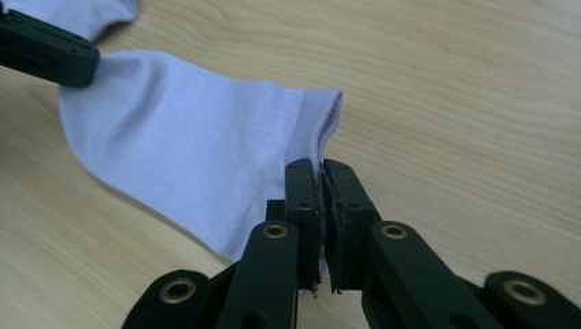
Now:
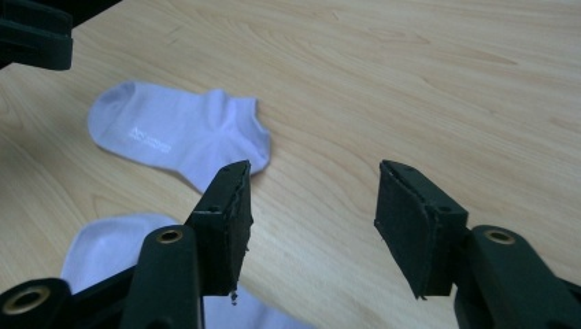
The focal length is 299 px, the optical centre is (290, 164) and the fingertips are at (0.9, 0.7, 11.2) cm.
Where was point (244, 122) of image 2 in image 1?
out of view
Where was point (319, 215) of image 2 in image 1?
[174, 46]
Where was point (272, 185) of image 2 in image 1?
[139, 33]
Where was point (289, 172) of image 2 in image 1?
[154, 22]
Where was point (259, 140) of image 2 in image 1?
[129, 2]
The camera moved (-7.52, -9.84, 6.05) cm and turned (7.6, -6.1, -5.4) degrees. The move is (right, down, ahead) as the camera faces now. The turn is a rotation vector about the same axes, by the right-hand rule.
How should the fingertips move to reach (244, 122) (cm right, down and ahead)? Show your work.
In image 1: out of view, so can't triangulate
Depth by eye: about 23.4 cm
Right of the camera = (x - centre x) * depth / focal length = (244 - 290) * 23.4 / 299 = -3.6 cm
Down from the camera = (y - centre y) * depth / focal length = (122 - 164) * 23.4 / 299 = -3.3 cm
From the fingertips = (right, down, depth) - fingertips = (-3.6, -3.3, 23.4) - (0.9, 0.7, 11.2) = (-4.5, -4.0, 12.2) cm
Is that point where the fingertips would close? no
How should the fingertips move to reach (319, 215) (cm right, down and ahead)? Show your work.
In image 1: (174, 46)
Lens distortion: small
Corrected for the turn = (174, 46) rotated by (-7.6, 6.1, 5.4) degrees = (222, 85)
Parallax in y = 85 - 215 = -130 px
Pixels from centre = 85 - 164 = -79 px
Depth = (focal length * move down - pixels from centre * move ahead) / parallax = (299 * (-9.84) - (-79) * 6.05) / (-130) = (-2942.16 - (-477.95)) / (-130) = -2464.21 / (-130) = 19.0 cm
Right of the camera = (x - centre x) * depth / focal length = (319 - 290) * 19.0 / 299 = 1.8 cm
Down from the camera = (y - centre y) * depth / focal length = (215 - 164) * 19.0 / 299 = 3.2 cm
From the fingertips = (right, down, depth) - fingertips = (1.8, 3.2, 19.0) - (0.9, 0.7, 11.2) = (0.9, 2.5, 7.8) cm
Is that point where the fingertips would close? no
